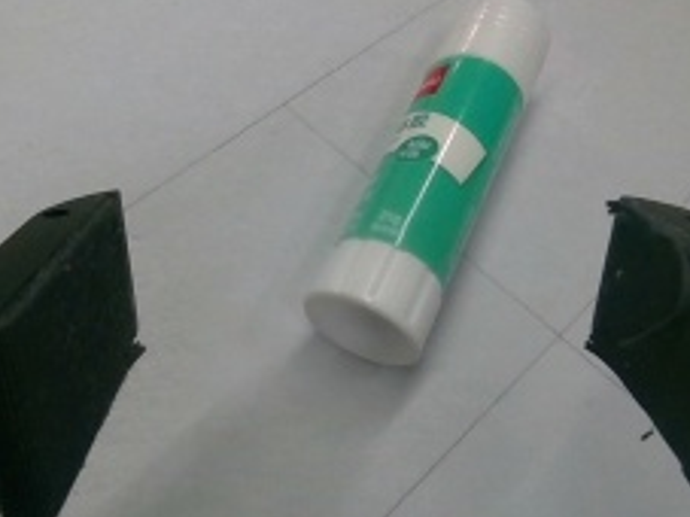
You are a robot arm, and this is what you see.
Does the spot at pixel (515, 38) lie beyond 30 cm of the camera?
no
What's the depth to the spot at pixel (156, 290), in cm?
approximately 14.6 cm
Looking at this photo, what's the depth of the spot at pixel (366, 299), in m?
approximately 0.123 m
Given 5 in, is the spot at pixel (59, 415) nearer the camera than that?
yes
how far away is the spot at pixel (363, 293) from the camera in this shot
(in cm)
approximately 12.3 cm
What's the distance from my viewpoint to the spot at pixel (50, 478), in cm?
approximately 7.6 cm
